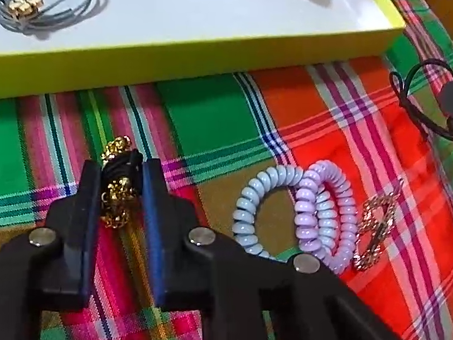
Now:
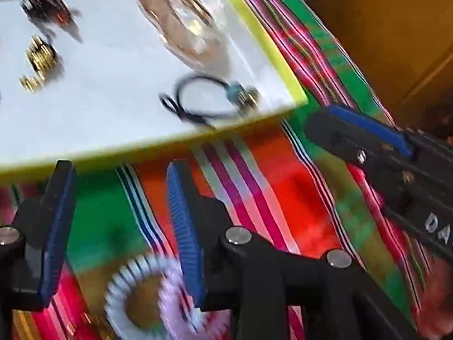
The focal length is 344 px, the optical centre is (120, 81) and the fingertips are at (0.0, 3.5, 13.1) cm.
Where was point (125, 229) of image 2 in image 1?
[249, 137]
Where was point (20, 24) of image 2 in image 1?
out of view
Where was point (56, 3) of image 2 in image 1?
out of view
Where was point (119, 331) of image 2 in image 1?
[249, 250]
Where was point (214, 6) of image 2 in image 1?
out of view
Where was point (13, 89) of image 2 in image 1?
out of view
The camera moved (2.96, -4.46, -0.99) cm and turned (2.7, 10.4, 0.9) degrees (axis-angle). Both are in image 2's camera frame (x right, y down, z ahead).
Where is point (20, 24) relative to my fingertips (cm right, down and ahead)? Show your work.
Match in image 1: out of view, so can't triangulate
Depth by eye ≈ 23.2 cm
Right of the camera ≈ -7.0 cm
Down from the camera ≈ -4.0 cm
Offset = (right, down, depth) − fingertips = (-7.0, -4.0, 23.2) − (0.0, 3.5, 13.1) = (-7.0, -7.5, 10.1) cm
Between the fingers? no
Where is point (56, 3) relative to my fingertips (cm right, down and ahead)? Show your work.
Match in image 1: out of view, so can't triangulate
Depth by eye ≈ 22.6 cm
Right of the camera ≈ -4.3 cm
Down from the camera ≈ -5.3 cm
Offset = (right, down, depth) − fingertips = (-4.3, -5.3, 22.6) − (0.0, 3.5, 13.1) = (-4.3, -8.8, 9.5) cm
Between the fingers? no
